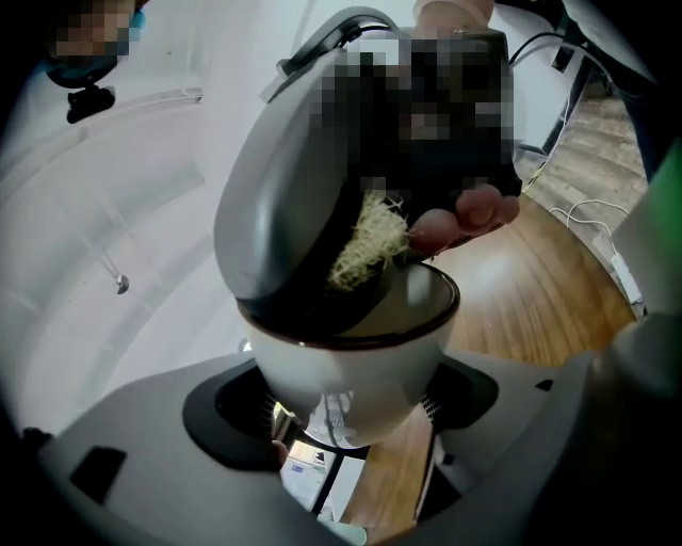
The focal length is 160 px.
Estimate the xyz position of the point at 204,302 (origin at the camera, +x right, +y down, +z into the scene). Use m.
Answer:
(-3.351, 0.754, 3.069)

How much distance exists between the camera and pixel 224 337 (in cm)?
388.2

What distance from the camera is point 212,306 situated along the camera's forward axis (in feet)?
10.98

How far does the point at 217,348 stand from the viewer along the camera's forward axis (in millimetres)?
3652

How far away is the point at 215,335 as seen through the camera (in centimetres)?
354.6

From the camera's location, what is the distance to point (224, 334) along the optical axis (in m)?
3.87

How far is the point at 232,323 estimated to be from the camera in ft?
13.63

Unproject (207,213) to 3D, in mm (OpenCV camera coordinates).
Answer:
(-2641, -1090, 2433)

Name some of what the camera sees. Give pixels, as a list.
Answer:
- scrubber [367, 244]
- cup [351, 358]

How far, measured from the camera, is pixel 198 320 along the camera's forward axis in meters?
2.96

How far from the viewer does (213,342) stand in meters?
3.48
